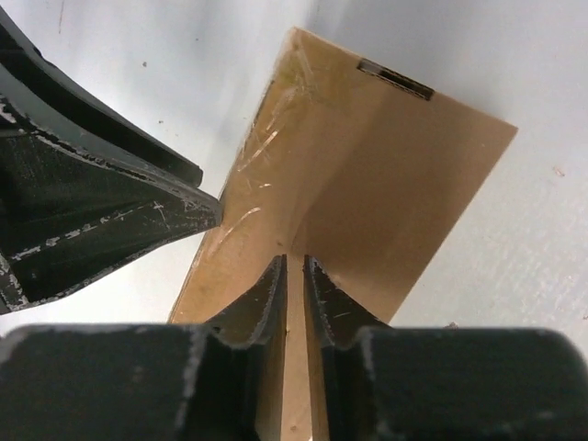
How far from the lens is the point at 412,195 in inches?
5.26

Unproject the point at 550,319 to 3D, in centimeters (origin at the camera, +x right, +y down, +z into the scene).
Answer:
(11.6, 4.4, 16.3)

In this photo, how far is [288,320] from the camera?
0.163 m

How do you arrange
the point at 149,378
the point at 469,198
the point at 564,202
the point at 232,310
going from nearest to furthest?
the point at 149,378, the point at 232,310, the point at 469,198, the point at 564,202

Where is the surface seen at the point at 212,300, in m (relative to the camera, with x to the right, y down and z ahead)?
(-0.042, 0.038, 0.175)

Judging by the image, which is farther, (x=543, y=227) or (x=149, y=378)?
(x=543, y=227)

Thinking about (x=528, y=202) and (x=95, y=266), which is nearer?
(x=95, y=266)

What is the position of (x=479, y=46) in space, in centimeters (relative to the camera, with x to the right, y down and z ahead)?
(8.2, -8.0, 16.1)

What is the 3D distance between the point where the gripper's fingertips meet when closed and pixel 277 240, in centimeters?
1.7

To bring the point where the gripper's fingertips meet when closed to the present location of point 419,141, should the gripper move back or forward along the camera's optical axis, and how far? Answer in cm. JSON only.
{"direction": "back", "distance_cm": 2.0}

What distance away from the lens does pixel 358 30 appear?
0.593 feet

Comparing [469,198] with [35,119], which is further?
[469,198]

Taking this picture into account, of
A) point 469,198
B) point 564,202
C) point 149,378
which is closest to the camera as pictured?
point 149,378

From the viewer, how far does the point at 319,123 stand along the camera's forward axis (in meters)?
0.143

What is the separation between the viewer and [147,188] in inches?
5.44

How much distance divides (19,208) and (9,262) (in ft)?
0.058

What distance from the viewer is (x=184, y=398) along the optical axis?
0.117ft

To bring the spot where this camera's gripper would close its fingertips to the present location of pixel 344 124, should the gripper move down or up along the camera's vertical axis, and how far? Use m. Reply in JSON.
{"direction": "up", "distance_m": 0.055}

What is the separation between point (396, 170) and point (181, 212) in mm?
90

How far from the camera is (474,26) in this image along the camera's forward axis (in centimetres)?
16.0

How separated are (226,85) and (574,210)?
191mm

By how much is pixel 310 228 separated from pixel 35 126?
0.325ft

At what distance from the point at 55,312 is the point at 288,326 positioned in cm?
26.3

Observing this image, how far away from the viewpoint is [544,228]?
0.523ft

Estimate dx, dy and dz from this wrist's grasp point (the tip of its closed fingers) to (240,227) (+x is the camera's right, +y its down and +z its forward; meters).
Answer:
(-0.026, -0.015, 0.017)

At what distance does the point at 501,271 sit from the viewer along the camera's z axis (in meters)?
0.169
